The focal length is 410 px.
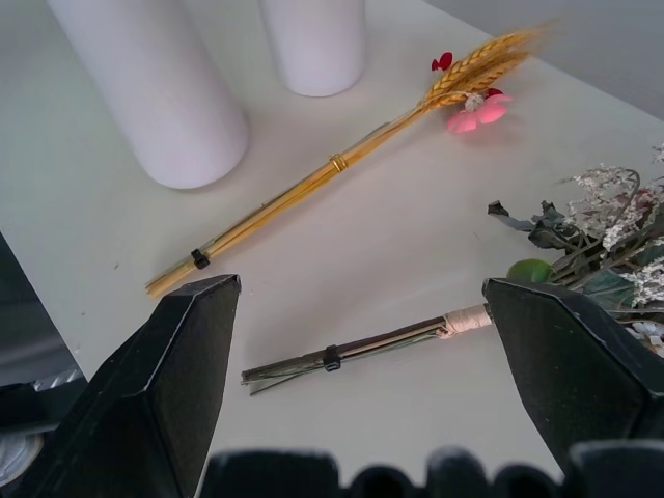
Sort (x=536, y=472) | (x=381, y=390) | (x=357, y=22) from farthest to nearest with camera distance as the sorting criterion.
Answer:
(x=357, y=22), (x=381, y=390), (x=536, y=472)

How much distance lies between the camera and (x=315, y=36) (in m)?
0.308

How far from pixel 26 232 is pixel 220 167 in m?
0.146

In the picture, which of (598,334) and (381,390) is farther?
(381,390)

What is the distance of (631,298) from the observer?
18.4 cm

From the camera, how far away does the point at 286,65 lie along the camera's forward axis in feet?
1.073

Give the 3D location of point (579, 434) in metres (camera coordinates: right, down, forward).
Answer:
(0.043, 0.032, 0.069)

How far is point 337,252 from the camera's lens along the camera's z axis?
27.1 cm

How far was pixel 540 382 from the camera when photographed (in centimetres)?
8.0

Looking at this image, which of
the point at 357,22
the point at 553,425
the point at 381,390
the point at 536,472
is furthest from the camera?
the point at 357,22

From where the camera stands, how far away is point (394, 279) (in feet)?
0.847

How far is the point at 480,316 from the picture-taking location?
8.43 inches

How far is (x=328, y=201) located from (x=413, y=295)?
8.9 centimetres

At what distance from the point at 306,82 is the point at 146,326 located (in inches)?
11.93

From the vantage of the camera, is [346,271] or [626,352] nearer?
[626,352]

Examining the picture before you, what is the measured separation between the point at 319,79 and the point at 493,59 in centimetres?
13.6

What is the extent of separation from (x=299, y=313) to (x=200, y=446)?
0.179m

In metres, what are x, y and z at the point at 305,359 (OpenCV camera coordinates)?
(-0.012, 0.061, 0.226)

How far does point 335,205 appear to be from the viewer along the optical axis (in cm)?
28.8

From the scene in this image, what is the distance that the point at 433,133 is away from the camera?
12.22 inches

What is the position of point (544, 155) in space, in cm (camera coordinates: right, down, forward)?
(15.7, -6.8, 29.3)

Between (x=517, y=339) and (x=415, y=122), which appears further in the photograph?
(x=415, y=122)

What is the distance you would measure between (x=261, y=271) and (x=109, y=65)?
145 millimetres
